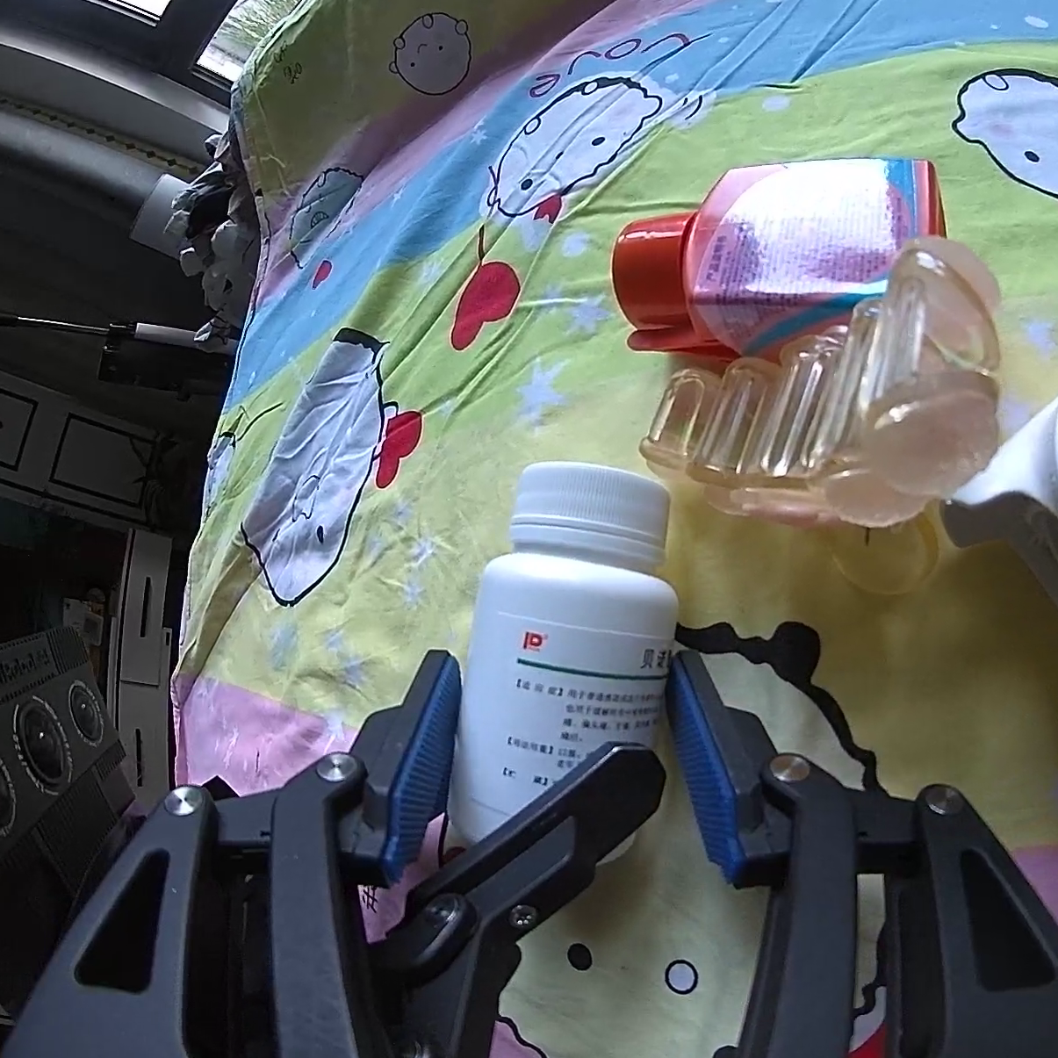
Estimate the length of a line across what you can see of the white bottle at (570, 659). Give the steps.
Physical span ≈ 4.0 cm
Endpoints: (470, 644), (667, 674)
Span in pixels = √((667 - 470)² + (674 - 644)²) = 199 px
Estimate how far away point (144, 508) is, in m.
1.800
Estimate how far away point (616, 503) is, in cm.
10.4
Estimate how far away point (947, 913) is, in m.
0.043
